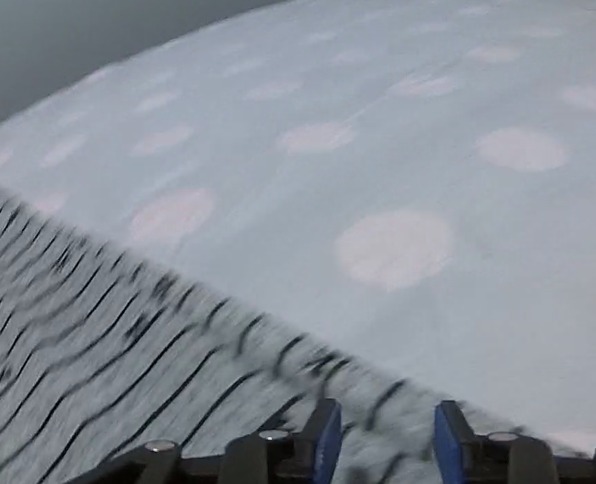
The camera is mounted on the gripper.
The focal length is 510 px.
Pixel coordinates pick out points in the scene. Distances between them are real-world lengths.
Euclidean distance pixel <429, 5> to pixel <545, 261> ... 803 mm
Euclidean distance pixel <485, 101> to pixel <478, 482> ... 453 mm
Euclidean distance pixel <494, 336> to pixel <503, 48> ... 516 mm
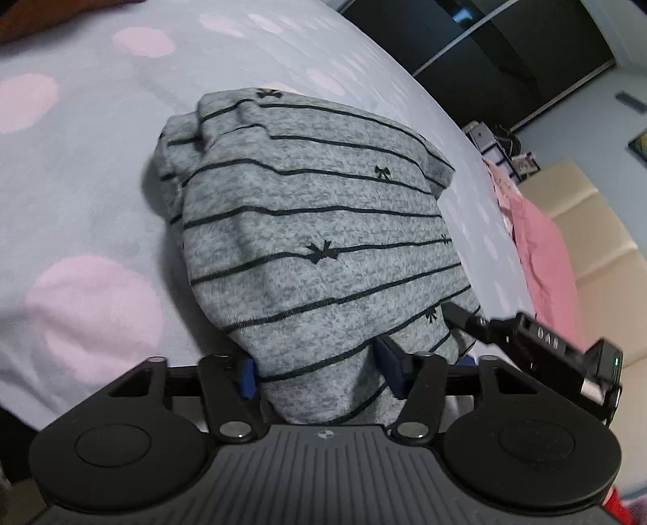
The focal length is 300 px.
Euclidean distance pixel <151, 167> to pixel <505, 105> ... 2546 mm
Euclidean distance pixel <272, 459> to pixel <577, 169> ... 1815 mm
Euclidean distance pixel <316, 399> to pixel <534, 196> ... 1759 mm
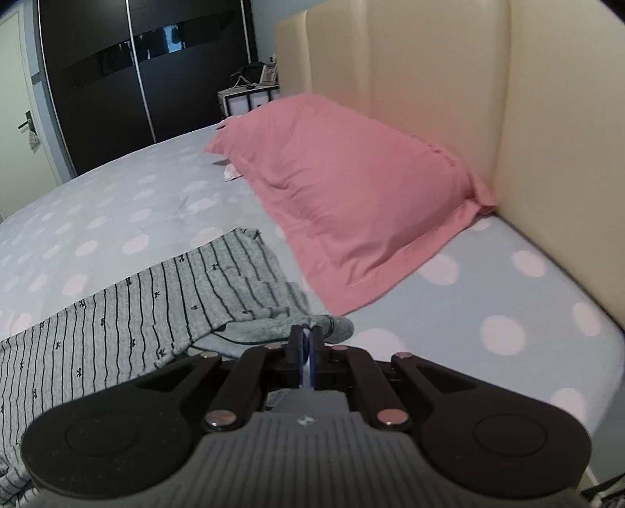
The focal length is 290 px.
Euclidean distance pixel <83, 189> to pixel <334, 260> ... 1211 mm
Euclidean distance pixel <508, 189> to pixel <191, 349> ... 637 mm
Euclidean distance pixel <97, 172> to pixel <225, 387> ... 1575 mm
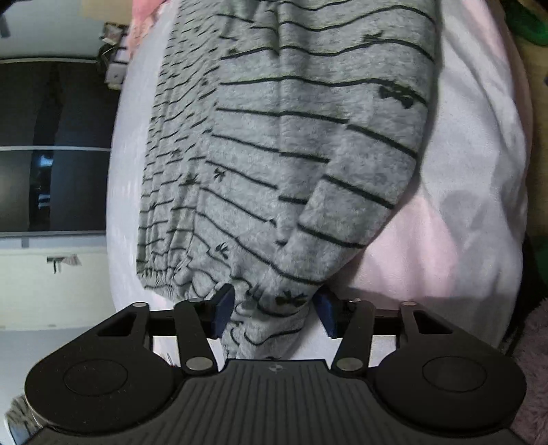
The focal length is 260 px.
Euclidean distance pixel <205, 24> to pixel <98, 407> ... 401 mm
Euclidean distance pixel <445, 166> to pixel <132, 113> ... 871 mm
Euclidean distance pixel <436, 270> to pixel <268, 102> ... 140 mm
